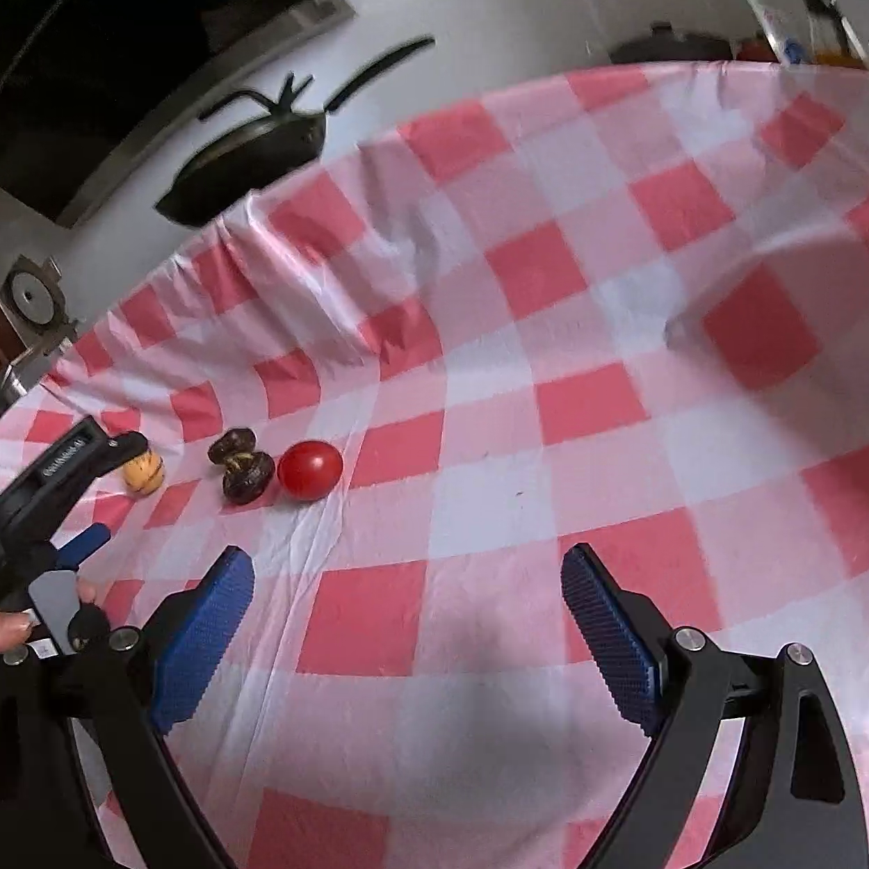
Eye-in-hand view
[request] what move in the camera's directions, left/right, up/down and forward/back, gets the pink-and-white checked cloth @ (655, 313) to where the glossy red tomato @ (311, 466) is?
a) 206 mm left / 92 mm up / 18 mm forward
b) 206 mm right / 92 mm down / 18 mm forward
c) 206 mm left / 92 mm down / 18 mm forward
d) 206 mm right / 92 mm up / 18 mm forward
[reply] c)
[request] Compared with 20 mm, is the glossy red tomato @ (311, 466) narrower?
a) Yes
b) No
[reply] b)
